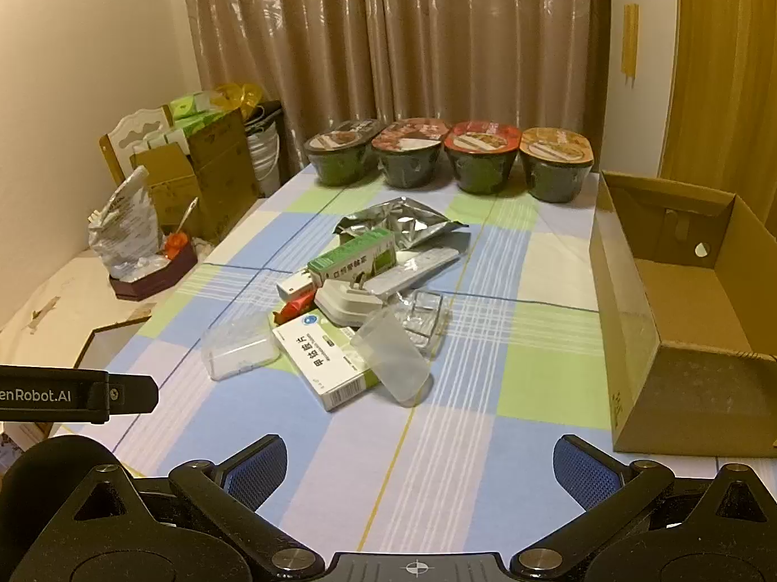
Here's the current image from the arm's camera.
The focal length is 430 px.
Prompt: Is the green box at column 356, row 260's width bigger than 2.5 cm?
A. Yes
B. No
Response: A

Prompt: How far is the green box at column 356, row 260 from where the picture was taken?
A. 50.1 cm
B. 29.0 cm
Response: A

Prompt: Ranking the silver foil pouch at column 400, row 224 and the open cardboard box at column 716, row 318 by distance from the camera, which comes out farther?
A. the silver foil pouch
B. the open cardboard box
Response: A

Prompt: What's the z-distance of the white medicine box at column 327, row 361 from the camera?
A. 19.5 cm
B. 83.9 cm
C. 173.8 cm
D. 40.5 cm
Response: D

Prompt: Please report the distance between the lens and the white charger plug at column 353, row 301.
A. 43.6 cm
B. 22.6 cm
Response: A

